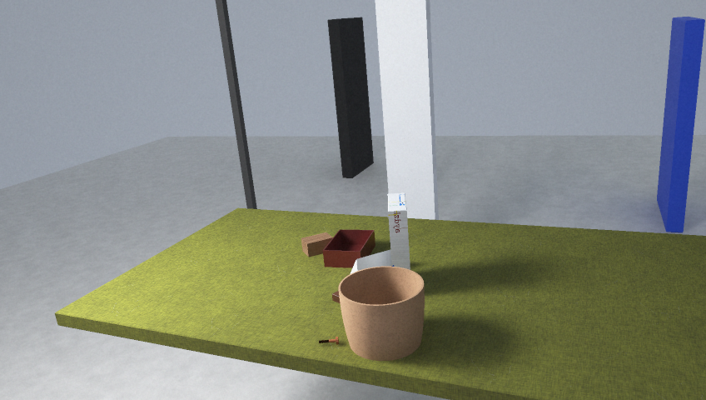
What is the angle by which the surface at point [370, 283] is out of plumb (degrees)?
about 2°

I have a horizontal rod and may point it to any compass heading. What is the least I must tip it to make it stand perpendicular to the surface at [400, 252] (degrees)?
about 0°

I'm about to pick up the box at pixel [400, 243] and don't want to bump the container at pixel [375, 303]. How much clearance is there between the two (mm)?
about 71mm

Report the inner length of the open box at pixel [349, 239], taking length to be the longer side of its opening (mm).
about 115mm

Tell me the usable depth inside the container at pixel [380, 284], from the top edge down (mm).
about 89mm

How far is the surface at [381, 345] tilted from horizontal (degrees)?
about 83°

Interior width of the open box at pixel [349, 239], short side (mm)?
about 76mm

